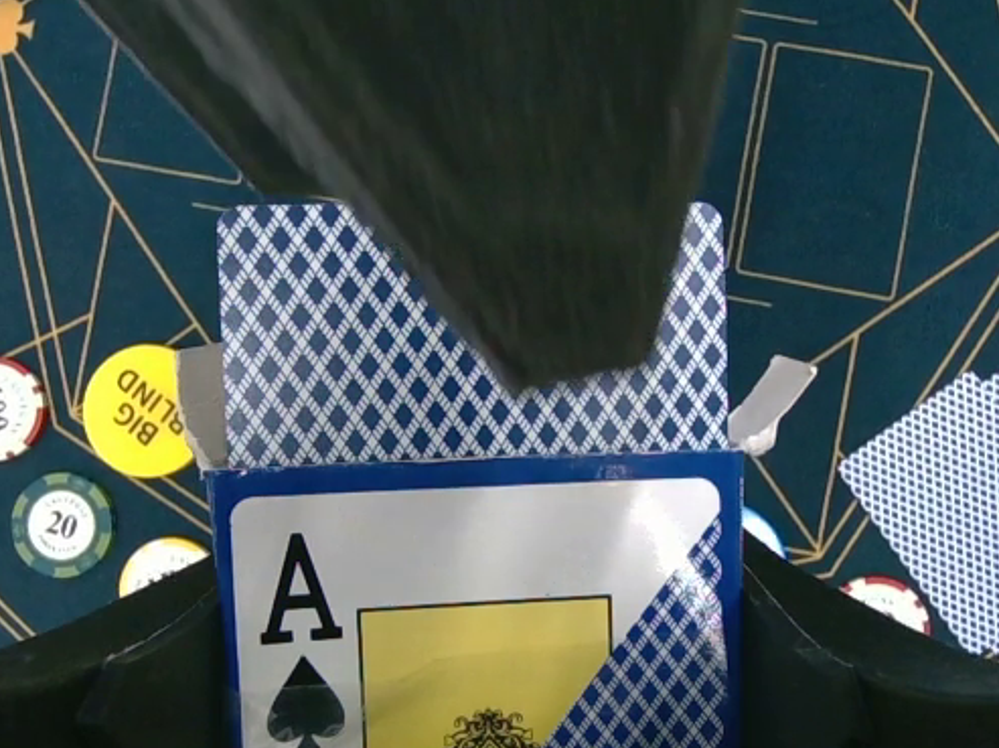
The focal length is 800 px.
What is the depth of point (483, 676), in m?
0.097
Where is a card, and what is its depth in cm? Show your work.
Pixel: (432, 613)
Edge pixels: (237, 685), (725, 663)
Size in pixels = √((725 - 237)² + (685 - 663)²) = 488 px
Physical size ≈ 5.9 cm
Depth = focal length × physical size / size in pixels = 800 × 5.9 / 488 = 9.7 cm
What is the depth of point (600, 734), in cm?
9.8
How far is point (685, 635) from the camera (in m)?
0.099
